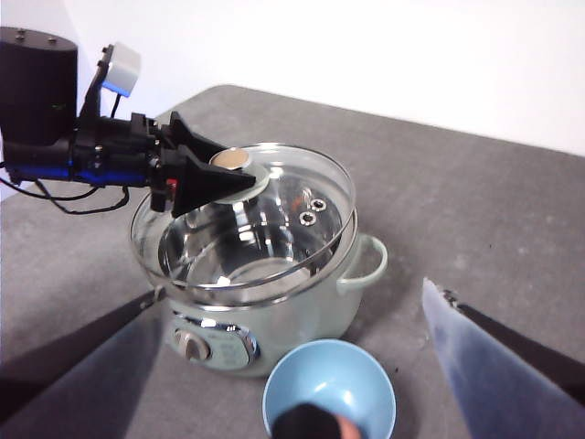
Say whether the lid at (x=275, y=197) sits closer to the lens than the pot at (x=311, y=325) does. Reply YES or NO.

NO

